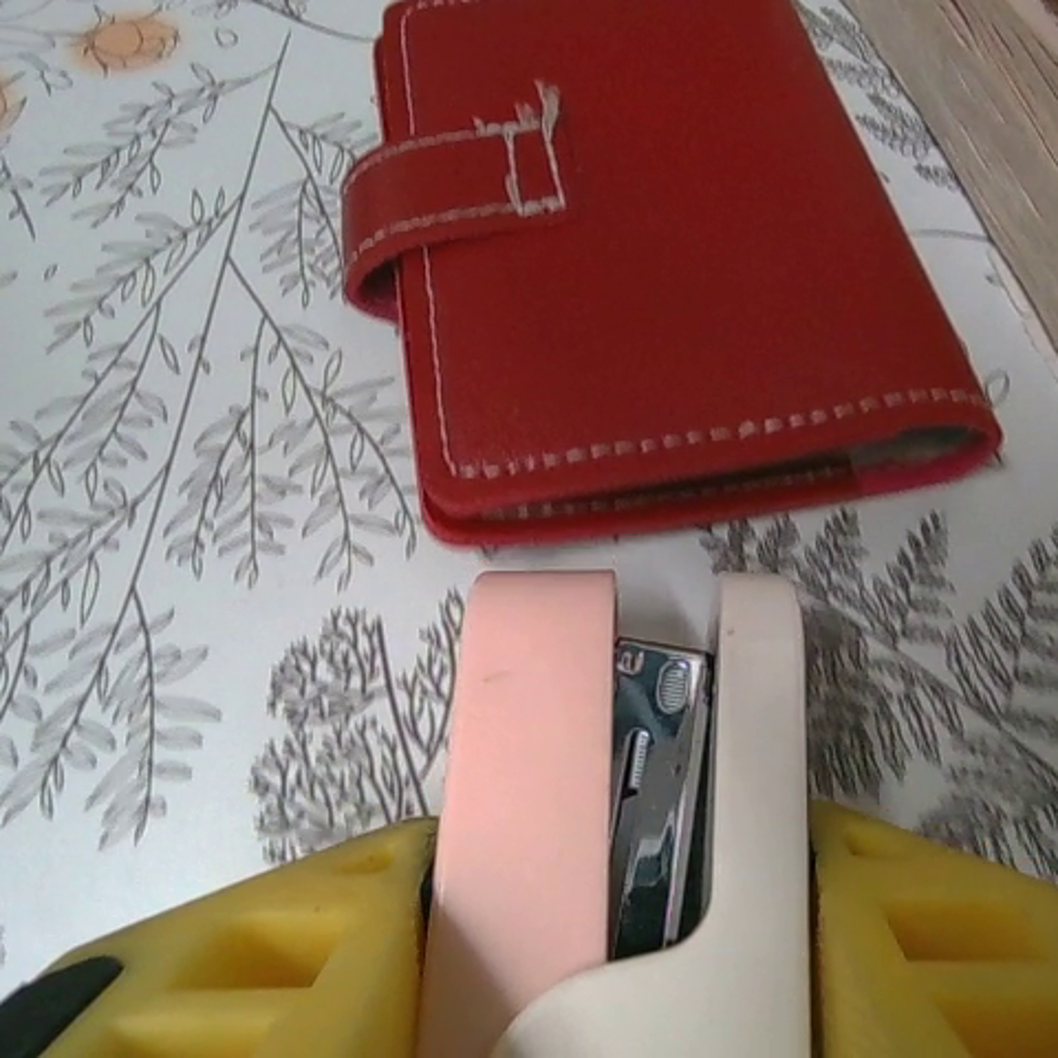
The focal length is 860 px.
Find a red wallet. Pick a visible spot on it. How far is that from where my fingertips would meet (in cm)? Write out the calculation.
Where the fingertips would meet: at (612, 856), depth ≈ 9.3 cm
Red wallet: at (662, 265), depth ≈ 11.7 cm
Forward = object depth - fingertip depth = 11.7 - 9.3 = 2.4 cm
Right of the fingertips ≈ 0.7 cm
Down from the fingertips ≈ -7.1 cm
Distance = √(forward² + right² + down²) = √(2.4² + 0.7² + (-7.1)²) = 7.5 cm
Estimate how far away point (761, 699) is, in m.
0.083
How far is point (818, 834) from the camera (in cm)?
8.3
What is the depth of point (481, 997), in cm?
7.0
